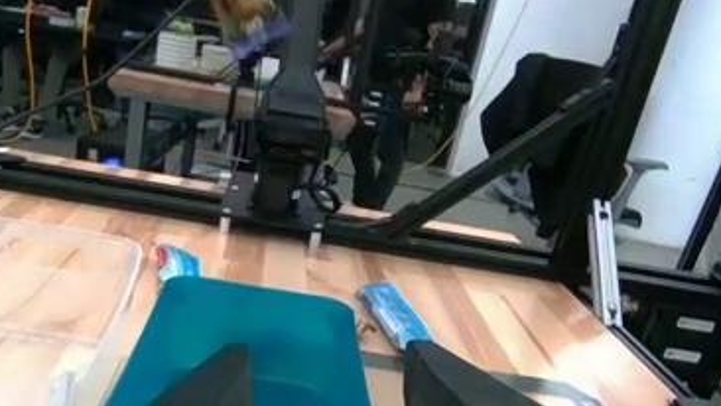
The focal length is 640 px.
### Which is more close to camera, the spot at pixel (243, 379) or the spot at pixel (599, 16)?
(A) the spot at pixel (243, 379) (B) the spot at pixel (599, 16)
A

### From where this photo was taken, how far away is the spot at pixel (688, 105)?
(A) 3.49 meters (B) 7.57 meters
A

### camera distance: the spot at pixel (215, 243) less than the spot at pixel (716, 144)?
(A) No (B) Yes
B

